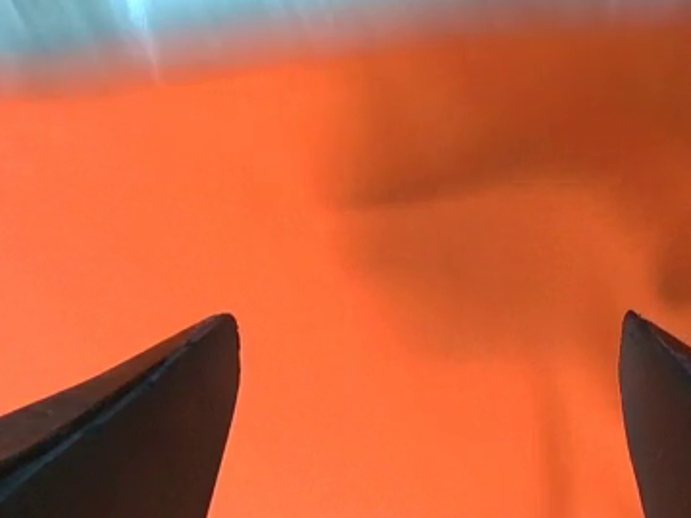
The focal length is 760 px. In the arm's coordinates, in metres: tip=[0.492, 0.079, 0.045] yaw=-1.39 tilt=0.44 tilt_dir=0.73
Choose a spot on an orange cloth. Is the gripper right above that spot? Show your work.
Orange cloth: at (430, 205)
Spot straight below the gripper: (456, 269)
Offset right in the picture ≈ -0.005 m
Offset up in the picture ≈ 0.015 m
Picture right, in the arm's axes = (cos(yaw), sin(yaw)) = (cos(-1.39), sin(-1.39)) = (0.180, -0.984)
Picture up, in the arm's axes = (-sin(yaw), cos(yaw)) = (0.984, 0.180)
Move = offset right × picture right + offset up × picture up = -0.005 × (0.180, -0.984) + 0.015 × (0.984, 0.180) = (0.014, 0.008) m
Goal = tip + move = (0.492, 0.079) + (0.014, 0.008) = (0.506, 0.087) m
Distance to move = √(0.014² + 0.008²) = 0.016 m
Lined up (within 0.02 m)? 0.016 < 0.02, so yes
